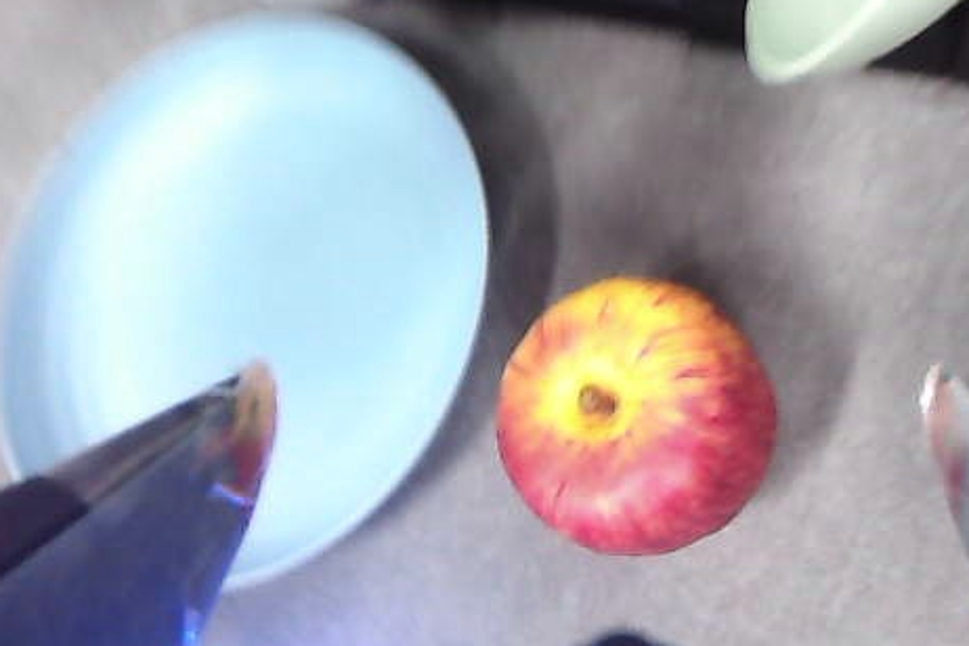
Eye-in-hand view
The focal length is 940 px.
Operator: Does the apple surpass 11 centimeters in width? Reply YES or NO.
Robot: NO
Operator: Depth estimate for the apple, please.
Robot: It's about 23.0 centimeters away.
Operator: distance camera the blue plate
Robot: 35.9 centimeters.
